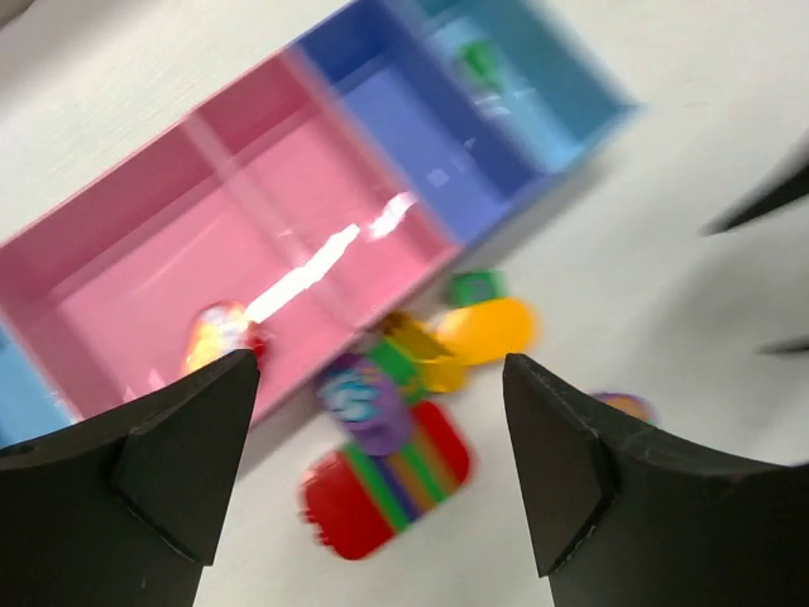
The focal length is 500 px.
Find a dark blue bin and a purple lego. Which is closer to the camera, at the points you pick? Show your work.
Dark blue bin: pixel (464, 167), depth ≈ 37.0 cm
Purple lego: pixel (355, 388), depth ≈ 29.5 cm
Comparison: 29.5 < 37.0
Closer: purple lego
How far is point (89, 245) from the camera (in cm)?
32.7
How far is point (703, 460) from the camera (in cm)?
6.8
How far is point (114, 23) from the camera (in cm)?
37.5
